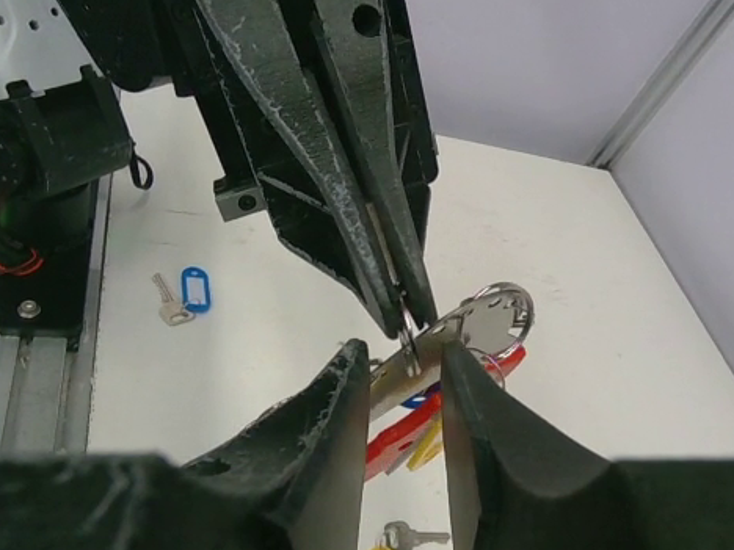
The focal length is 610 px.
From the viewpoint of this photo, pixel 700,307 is 80 centimetres away.
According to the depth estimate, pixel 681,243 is 84 centimetres from the camera.
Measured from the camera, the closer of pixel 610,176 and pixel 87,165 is pixel 87,165.
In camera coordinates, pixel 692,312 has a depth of 77 centimetres.
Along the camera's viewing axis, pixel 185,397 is 46 centimetres out.
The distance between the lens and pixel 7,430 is 41 centimetres.
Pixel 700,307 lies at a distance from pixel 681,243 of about 10 centimetres.
